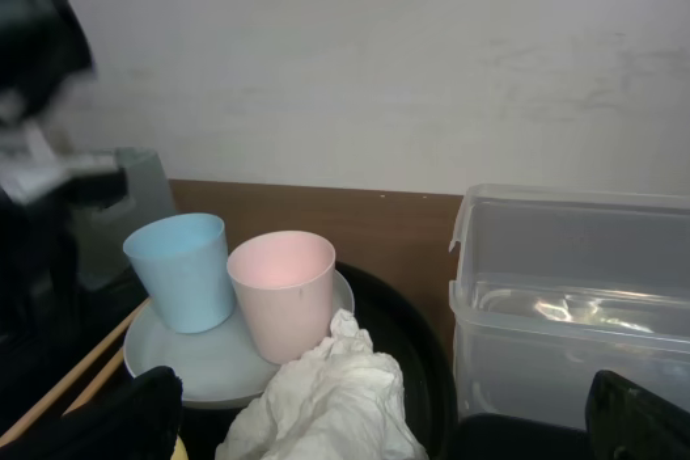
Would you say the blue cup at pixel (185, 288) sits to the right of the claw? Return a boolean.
False
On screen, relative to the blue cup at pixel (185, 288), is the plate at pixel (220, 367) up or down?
Down
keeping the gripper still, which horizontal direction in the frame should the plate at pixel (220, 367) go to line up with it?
Right
